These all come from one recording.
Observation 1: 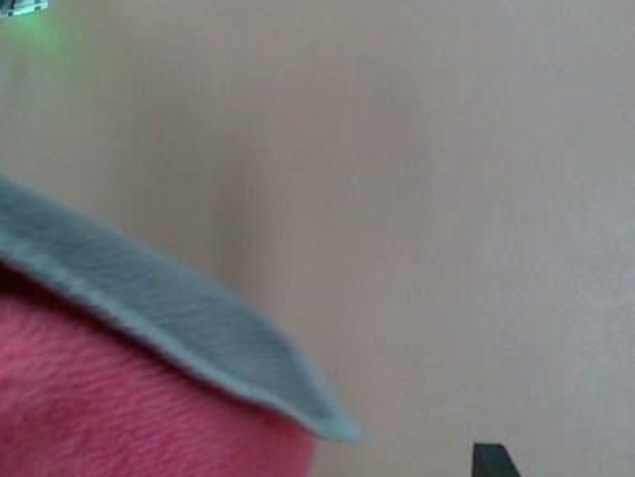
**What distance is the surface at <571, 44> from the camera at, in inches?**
20.0 inches

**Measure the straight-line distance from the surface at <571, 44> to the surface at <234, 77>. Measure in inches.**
11.9 inches

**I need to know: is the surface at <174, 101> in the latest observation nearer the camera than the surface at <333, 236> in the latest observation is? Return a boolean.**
false

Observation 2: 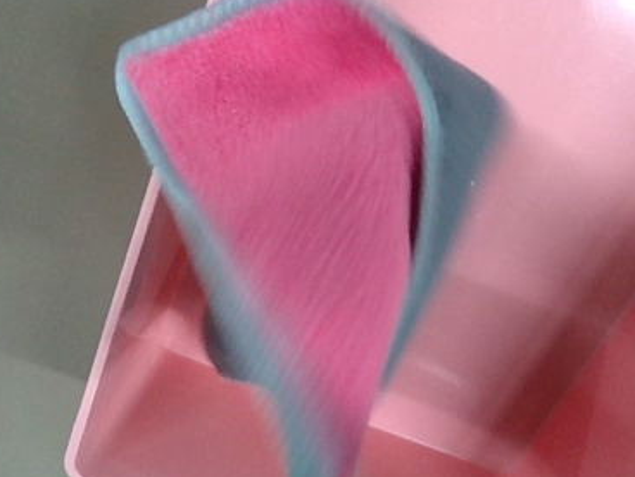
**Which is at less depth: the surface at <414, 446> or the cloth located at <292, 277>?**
the cloth located at <292, 277>

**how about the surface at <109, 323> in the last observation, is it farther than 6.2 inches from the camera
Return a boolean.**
true

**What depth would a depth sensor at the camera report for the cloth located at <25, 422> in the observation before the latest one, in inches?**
4.8 inches

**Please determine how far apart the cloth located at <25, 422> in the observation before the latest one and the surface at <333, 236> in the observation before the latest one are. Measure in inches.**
15.3 inches

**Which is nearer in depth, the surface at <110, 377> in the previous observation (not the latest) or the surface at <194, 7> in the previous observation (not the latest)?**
the surface at <110, 377> in the previous observation (not the latest)

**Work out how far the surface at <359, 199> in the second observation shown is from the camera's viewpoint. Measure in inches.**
7.1 inches

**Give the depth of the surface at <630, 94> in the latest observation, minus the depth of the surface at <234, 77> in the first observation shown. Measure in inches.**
-12.0 inches

